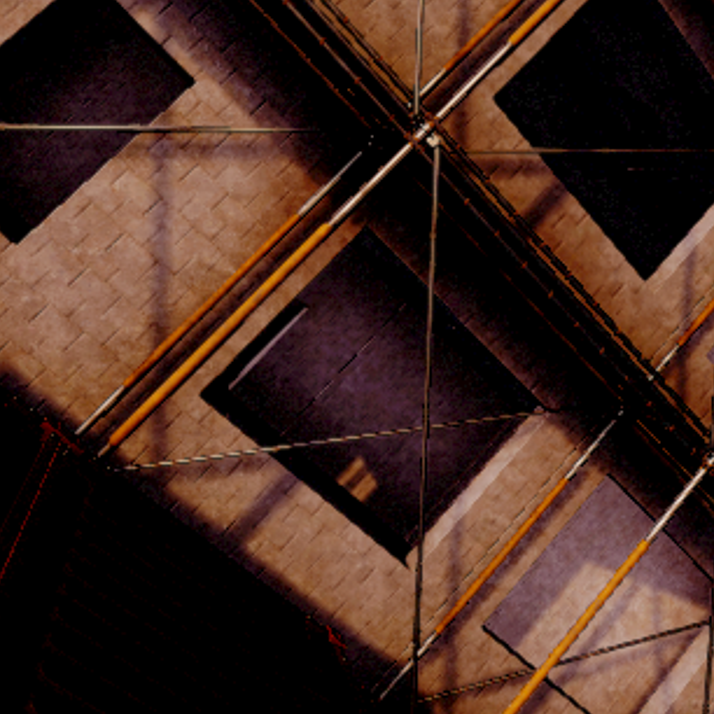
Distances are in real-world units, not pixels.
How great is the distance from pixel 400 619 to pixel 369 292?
333 inches

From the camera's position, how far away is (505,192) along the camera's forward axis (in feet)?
24.3

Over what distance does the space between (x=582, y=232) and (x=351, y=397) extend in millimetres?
8982

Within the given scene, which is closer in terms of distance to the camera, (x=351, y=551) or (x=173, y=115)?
(x=173, y=115)

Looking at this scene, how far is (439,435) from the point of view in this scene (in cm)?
1670

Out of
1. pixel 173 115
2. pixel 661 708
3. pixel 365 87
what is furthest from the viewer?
pixel 661 708

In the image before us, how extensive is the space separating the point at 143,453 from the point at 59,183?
849cm

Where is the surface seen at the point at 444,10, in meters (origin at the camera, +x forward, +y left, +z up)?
(6.85, -0.84, 3.37)

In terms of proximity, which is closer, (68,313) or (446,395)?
(68,313)

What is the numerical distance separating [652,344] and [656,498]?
187 cm

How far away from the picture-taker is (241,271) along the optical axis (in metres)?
6.77

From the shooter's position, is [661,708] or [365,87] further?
[661,708]

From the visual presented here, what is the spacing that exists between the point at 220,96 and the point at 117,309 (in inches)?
81.1

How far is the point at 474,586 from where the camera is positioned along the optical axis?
804 centimetres

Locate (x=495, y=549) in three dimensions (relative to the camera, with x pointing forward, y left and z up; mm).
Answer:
(8292, -1539, -2052)

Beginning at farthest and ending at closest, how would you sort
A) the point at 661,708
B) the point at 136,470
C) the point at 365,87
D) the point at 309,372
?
the point at 309,372, the point at 661,708, the point at 136,470, the point at 365,87

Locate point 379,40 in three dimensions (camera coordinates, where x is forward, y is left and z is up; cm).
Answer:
(679, -20, 299)

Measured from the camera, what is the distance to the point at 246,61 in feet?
21.7

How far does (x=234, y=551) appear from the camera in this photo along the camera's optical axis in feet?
25.0

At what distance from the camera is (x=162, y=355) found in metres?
6.80

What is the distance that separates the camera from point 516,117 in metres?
14.0

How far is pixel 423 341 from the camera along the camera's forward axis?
16133mm

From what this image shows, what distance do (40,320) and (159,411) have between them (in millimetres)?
1257
